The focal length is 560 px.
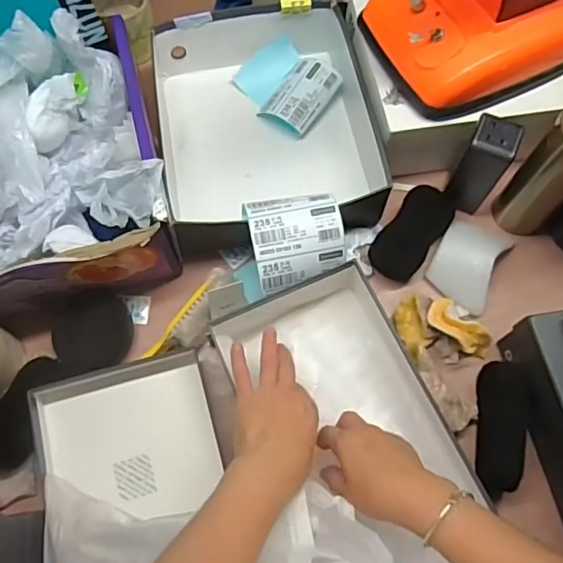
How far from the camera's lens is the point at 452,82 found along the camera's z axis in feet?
2.02

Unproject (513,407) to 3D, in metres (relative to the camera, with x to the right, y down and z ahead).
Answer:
(0.232, 0.125, 0.599)

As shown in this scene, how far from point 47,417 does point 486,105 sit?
59.9 cm

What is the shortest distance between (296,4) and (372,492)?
1.938 feet

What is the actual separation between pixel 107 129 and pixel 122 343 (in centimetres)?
25.0

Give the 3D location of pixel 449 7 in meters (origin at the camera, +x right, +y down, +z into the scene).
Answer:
(0.183, -0.305, 0.611)

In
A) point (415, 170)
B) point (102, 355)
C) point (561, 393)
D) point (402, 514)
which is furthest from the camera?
point (415, 170)

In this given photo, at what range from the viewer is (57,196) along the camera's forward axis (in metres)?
0.57

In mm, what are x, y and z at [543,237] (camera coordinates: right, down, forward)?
(320, -57, 714)

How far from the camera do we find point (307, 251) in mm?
615

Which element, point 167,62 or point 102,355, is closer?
point 102,355

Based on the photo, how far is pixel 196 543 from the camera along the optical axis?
39.2 centimetres

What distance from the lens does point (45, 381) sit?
2.048 ft

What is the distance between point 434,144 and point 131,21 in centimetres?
45.1

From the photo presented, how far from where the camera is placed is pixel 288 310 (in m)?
0.65

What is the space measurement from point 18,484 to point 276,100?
0.56 m

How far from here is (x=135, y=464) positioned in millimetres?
601

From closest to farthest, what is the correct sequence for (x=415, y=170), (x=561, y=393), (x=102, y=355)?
(x=561, y=393)
(x=102, y=355)
(x=415, y=170)

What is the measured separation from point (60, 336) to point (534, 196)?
0.57 meters

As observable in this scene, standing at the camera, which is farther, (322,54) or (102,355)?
(322,54)

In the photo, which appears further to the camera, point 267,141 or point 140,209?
point 267,141

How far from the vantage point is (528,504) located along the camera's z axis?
0.62 meters

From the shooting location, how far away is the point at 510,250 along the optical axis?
27.82 inches
